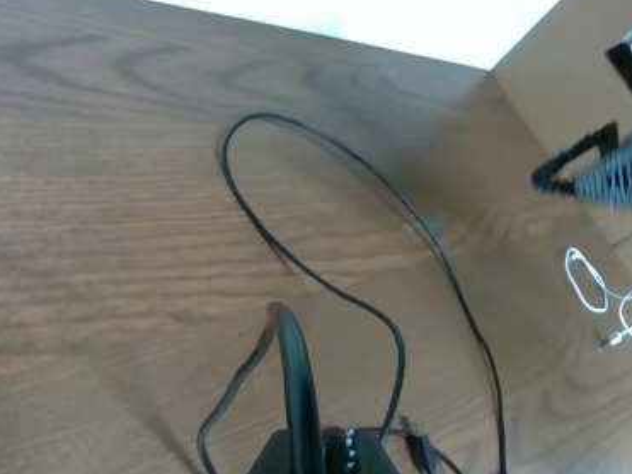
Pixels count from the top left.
[request] Point (588, 461) to point (242, 450), how far in millimetres? Tell me briefly.
[reply] Looks like 422mm.
[request] How far into the scene is point (460, 75), counting from the camera in millimetres? Tell me briefly.
[reply] Close to 1004mm.
[request] For this image, is the camera closer to point (588, 461) or not, when compared with point (423, 108)?
[reply] yes
[request] what depth is point (222, 285) at
[millimetres] Answer in a sentence.
[reply] Its depth is about 433mm.
[request] what depth is point (167, 130) at
[millimetres] Tell me briefly.
[reply] Somewhere near 496mm.
[request] Is it the case that point (377, 420) lies farther from the camera than point (242, 450)?
[reply] yes
[request] distance from point (377, 420) to point (423, 108) in millimetres? Tell me briefly.
[reply] Straight line: 528mm.
[request] How long would a straight line from point (222, 285) to point (460, 75) be in millimetres? Answer in a sentence.
[reply] The distance is about 737mm.
